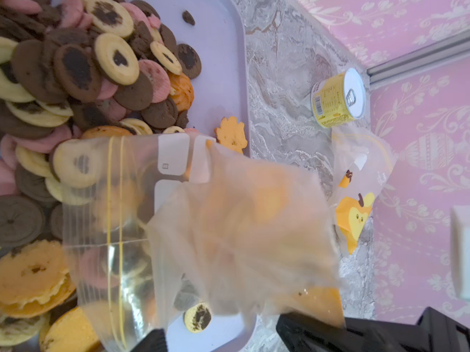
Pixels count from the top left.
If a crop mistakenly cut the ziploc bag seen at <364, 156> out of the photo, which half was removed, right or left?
right
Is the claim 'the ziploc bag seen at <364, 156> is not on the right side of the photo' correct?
no
